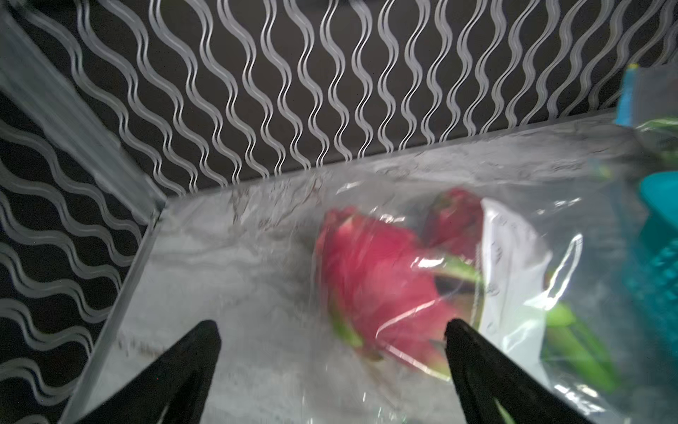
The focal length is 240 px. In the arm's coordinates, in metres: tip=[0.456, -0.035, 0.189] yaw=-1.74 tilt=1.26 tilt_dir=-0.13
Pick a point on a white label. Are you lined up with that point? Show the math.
White label: at (516, 253)
Going straight down, the gripper lands at: (359, 400)
Error right in the picture ≈ 0.134 m
Error up in the picture ≈ 0.071 m
Picture right, in the arm's axes = (cos(yaw), sin(yaw)) = (cos(-1.74), sin(-1.74)) = (-0.168, -0.986)
Picture up, in the arm's axes = (-sin(yaw), cos(yaw)) = (0.986, -0.168)
Move = error right × picture right + error up × picture up = 0.134 × (-0.168, -0.986) + 0.071 × (0.986, -0.168) = (0.047, -0.144) m
Goal = tip + move = (0.456, -0.035) + (0.047, -0.144) = (0.503, -0.179) m
Distance to move = √(0.047² + (-0.144)²) = 0.151 m
Lined up (within 0.02 m)? 0.151 ≥ 0.02, so no
